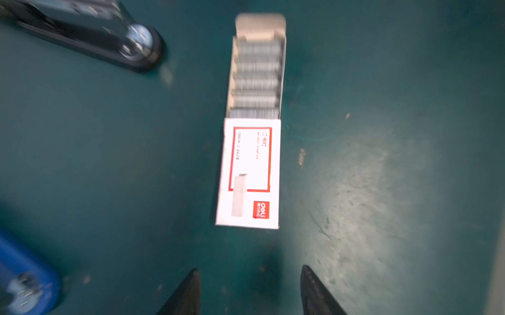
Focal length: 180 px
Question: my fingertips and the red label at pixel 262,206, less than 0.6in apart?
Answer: no

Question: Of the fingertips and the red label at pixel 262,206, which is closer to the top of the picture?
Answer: the red label at pixel 262,206

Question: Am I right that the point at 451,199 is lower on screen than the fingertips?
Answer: no

